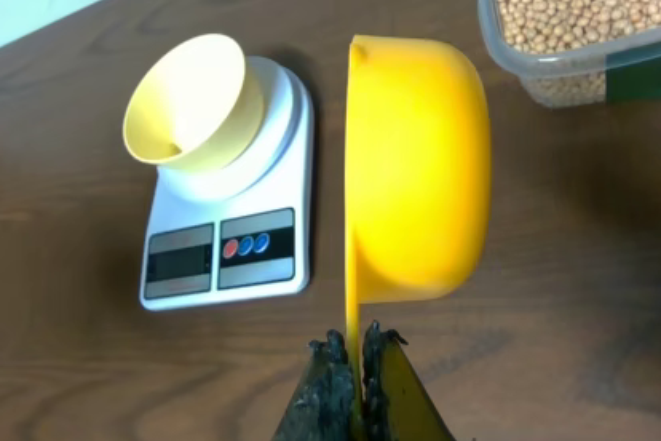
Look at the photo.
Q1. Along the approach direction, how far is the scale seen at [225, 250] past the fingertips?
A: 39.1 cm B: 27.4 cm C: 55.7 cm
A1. B

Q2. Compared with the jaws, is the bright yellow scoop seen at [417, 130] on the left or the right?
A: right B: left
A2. A

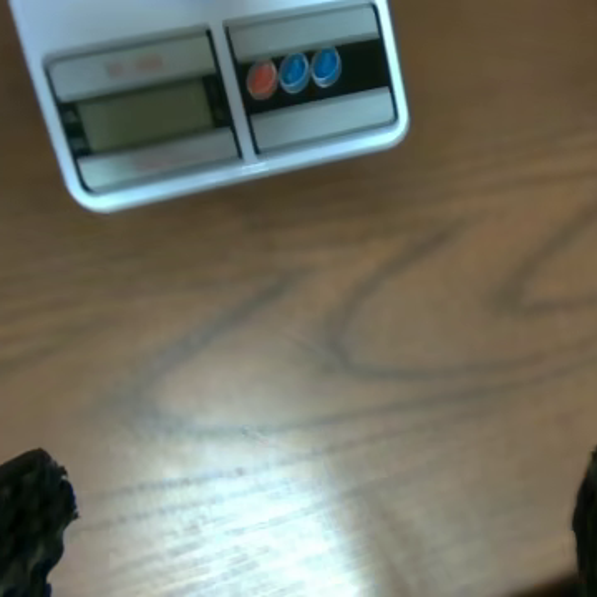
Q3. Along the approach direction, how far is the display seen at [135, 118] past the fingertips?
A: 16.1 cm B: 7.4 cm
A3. A

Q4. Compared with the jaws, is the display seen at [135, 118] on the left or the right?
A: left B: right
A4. A

